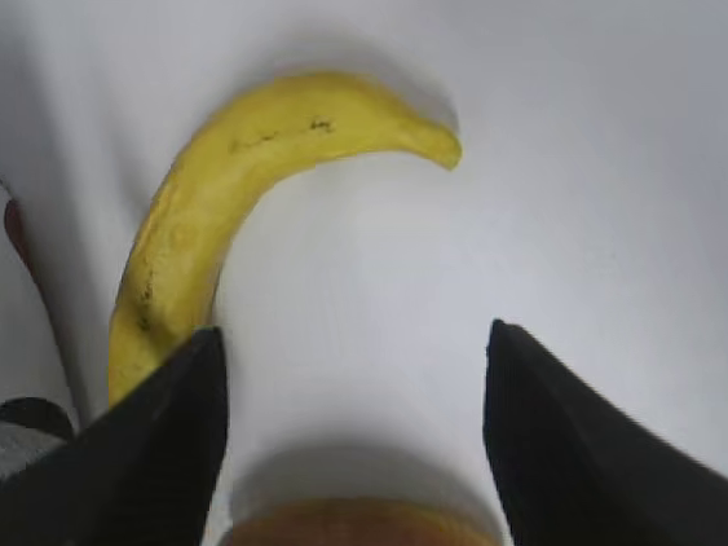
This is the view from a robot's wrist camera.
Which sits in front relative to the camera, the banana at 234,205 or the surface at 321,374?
banana at 234,205

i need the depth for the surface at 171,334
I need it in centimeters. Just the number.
24.3

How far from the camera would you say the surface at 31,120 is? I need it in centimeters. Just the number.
27.8

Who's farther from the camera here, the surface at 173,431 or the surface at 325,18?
surface at 325,18

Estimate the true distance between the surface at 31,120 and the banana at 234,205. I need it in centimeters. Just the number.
12.0

